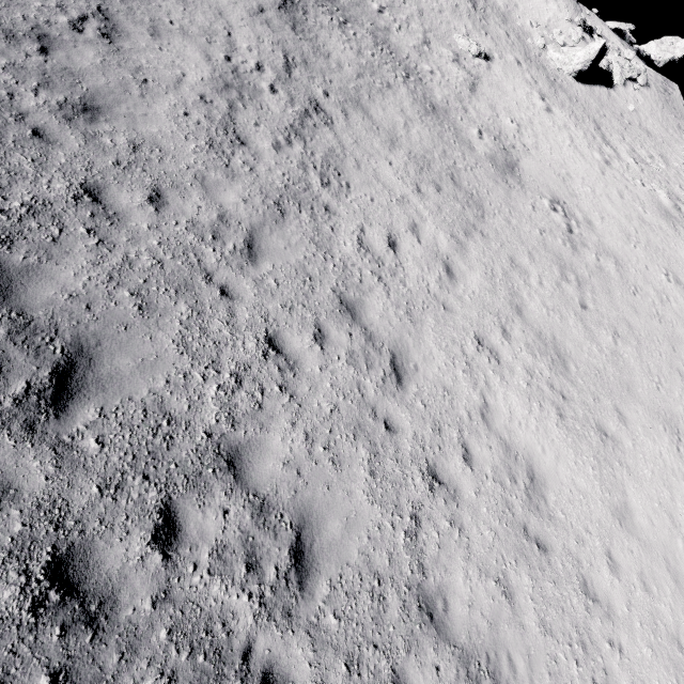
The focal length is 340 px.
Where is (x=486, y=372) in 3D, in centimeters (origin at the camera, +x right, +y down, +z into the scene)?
(379, 80, 895)

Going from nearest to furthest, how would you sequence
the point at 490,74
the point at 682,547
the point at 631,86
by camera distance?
the point at 682,547
the point at 490,74
the point at 631,86

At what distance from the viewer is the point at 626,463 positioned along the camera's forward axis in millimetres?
9211

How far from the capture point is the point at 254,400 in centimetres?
582

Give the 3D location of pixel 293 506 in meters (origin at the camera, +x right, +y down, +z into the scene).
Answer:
(-0.76, 2.57, 5.36)

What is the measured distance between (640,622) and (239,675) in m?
8.37

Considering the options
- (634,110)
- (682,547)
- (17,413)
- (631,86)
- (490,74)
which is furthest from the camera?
(631,86)

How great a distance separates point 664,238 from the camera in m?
16.7

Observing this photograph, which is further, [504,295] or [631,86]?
[631,86]

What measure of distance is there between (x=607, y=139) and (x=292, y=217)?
79.9 feet

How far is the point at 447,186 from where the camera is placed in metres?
12.4

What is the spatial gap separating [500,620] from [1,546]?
7443 mm

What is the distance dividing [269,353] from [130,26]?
923 cm

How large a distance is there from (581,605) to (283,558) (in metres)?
6.46

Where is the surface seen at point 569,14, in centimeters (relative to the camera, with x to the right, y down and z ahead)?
(1739, -2508, 2619)

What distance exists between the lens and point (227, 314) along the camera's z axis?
20.6 feet

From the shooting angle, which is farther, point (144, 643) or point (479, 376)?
point (479, 376)

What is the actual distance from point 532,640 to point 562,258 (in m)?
11.9

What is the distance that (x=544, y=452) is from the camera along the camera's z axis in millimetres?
8422

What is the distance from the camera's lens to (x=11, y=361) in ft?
14.4

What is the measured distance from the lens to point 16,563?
12.0 ft

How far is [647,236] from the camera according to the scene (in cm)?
1616
